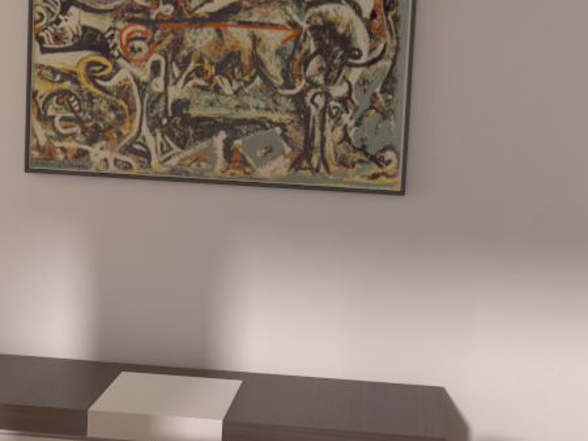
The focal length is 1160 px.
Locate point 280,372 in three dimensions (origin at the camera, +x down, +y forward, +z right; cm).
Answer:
(51, 394, -5)

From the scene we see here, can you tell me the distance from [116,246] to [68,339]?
0.37m

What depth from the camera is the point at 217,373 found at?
3.88 m

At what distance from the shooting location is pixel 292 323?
3909 millimetres

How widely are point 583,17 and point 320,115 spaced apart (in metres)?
0.90

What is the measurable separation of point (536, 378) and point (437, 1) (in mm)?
1281

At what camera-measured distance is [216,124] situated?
3.82 meters

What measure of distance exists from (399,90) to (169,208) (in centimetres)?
86

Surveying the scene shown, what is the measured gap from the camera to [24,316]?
3999 millimetres

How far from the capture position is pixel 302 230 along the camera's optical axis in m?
3.86

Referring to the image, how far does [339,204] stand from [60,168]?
0.94 metres

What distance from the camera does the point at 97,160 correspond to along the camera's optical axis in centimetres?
388

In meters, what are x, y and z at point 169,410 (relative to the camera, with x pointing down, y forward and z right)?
(0.56, 3.48, -0.37)

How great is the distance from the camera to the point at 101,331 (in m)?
3.98

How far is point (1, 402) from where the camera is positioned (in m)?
3.49

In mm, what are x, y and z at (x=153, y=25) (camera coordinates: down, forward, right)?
(-641, 3790, -462)

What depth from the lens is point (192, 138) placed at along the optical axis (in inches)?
151

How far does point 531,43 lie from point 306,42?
2.38ft
